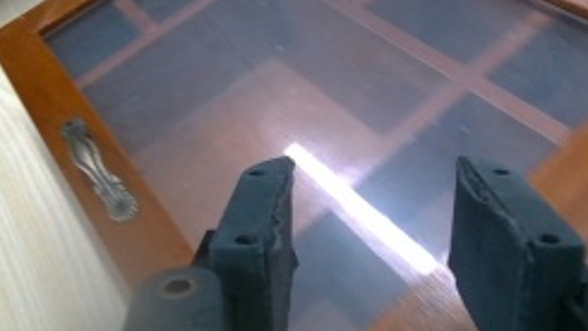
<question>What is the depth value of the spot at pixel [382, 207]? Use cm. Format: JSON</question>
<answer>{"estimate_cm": 16.1}</answer>
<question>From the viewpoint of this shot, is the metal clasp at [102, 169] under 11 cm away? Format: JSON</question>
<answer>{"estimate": false}</answer>
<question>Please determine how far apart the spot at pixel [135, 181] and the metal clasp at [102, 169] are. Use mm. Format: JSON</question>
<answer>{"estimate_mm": 16}</answer>
